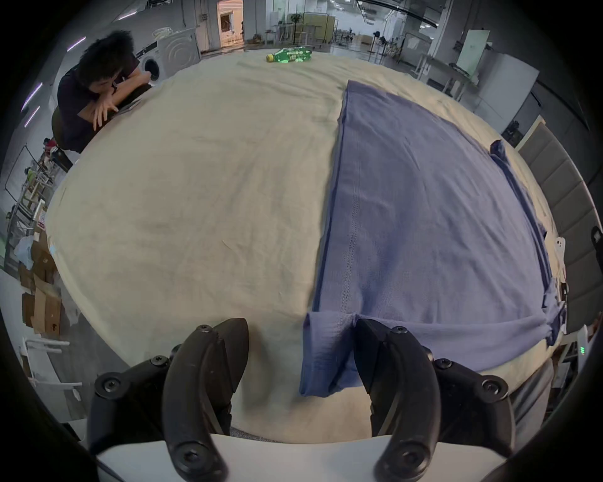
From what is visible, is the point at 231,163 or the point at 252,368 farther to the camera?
the point at 231,163

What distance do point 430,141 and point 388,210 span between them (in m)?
0.19

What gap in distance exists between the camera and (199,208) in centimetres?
13.4

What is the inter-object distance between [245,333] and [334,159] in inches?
6.72

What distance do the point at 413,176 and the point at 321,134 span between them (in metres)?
0.12

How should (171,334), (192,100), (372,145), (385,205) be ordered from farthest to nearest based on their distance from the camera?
(192,100), (372,145), (385,205), (171,334)

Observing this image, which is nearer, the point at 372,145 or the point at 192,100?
the point at 372,145

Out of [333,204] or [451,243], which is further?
[451,243]

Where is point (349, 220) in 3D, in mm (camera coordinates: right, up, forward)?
(39, 17, 141)

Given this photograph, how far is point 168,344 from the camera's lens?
94 millimetres

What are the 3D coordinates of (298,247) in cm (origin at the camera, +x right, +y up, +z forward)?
(-0.2, -0.4, 13.0)

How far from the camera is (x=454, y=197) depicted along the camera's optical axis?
0.16 metres

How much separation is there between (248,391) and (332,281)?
4.14 inches

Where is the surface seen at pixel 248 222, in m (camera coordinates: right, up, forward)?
(-0.041, 0.015, 0.132)

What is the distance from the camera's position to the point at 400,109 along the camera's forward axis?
0.802ft

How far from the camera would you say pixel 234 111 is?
201mm

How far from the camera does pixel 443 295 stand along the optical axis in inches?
5.85

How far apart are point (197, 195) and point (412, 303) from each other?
0.22 m

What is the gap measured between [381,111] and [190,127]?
0.30 metres

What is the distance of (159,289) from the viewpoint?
0.11 metres

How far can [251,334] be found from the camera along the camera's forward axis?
110 millimetres

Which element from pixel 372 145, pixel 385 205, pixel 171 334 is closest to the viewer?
pixel 171 334

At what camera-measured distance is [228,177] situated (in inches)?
5.82
